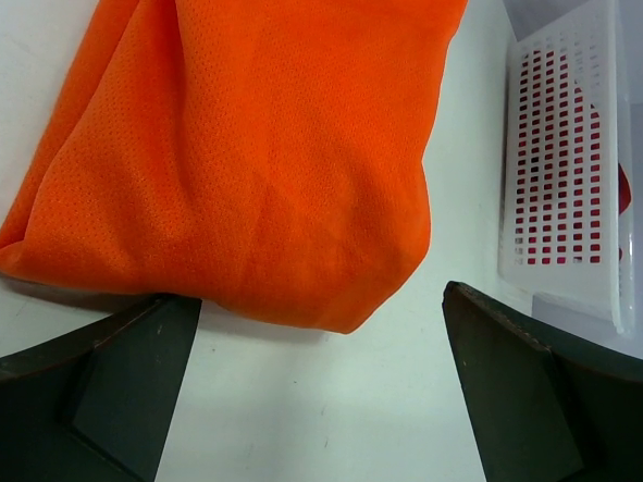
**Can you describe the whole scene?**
A folded orange fabric item lies on a white surface, with the two dark fingers of a gripper at the bottom of the view. On the right is a white plastic basket with rows of small square holes, and something red shows through them.

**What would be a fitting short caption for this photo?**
Gripper reaching for bright cloth

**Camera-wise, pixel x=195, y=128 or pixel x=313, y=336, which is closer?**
pixel x=195, y=128

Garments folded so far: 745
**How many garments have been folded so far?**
So far, 745 garments have been folded.

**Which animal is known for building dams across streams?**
The beaver is known for building dams across streams.

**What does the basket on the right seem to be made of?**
It seems to be made of white plastic.

